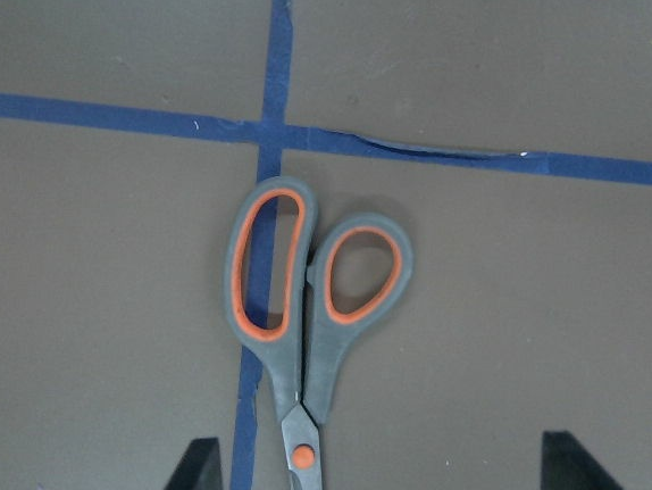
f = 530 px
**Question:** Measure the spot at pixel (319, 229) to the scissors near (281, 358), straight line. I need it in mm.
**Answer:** 57 mm

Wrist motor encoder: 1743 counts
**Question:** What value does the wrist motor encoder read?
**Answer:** 1743 counts

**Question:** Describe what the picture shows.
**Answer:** A pair of grey scissors with orange-lined handles lies on a grey surface marked with crossing strips of blue tape, with dark gripper fingertips at the bottom edge.

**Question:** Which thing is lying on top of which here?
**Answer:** scissors on blue tape

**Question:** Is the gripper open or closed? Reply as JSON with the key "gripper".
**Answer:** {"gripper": "open"}

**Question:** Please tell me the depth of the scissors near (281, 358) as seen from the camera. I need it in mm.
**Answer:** 221 mm

